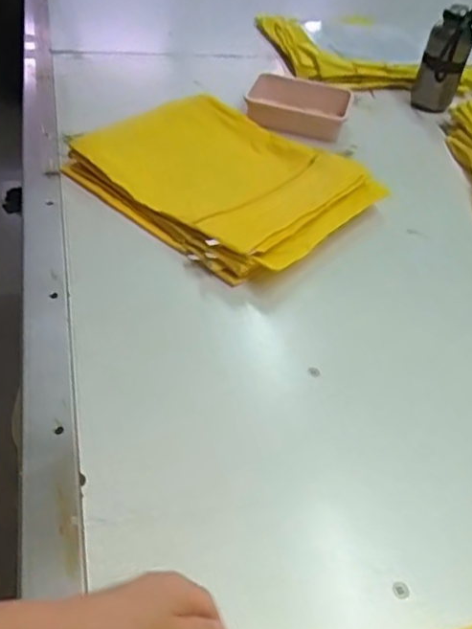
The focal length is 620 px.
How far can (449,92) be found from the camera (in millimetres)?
1179

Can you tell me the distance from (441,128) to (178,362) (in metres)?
0.77

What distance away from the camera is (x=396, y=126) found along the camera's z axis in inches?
45.06

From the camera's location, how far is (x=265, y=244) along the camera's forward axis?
76.7 cm

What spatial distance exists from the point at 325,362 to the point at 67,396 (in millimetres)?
276

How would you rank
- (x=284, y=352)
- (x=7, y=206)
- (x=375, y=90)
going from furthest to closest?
(x=7, y=206)
(x=375, y=90)
(x=284, y=352)

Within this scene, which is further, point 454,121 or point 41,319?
point 454,121

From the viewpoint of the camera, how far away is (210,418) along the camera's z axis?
2.017 feet

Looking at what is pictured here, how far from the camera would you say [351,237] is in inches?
33.11

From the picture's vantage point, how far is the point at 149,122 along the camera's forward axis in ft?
3.02

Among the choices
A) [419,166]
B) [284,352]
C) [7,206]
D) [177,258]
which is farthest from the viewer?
[7,206]

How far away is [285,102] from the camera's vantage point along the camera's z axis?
1098mm

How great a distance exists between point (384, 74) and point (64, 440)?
1.03 m

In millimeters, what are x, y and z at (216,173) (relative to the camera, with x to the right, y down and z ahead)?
(-30, -216, 972)

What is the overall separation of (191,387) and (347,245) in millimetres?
313

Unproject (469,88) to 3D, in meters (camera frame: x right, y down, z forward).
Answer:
(0.482, -0.465, 1.326)

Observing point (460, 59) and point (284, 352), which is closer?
point (284, 352)

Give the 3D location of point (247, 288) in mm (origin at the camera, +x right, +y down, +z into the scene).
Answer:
(14, -31, 756)

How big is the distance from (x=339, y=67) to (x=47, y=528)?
1.05 meters

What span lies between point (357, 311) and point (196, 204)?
35.2 centimetres

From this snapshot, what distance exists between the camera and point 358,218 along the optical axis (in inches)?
34.31

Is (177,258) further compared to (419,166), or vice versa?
(419,166)

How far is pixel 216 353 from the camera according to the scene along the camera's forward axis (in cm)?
67.7
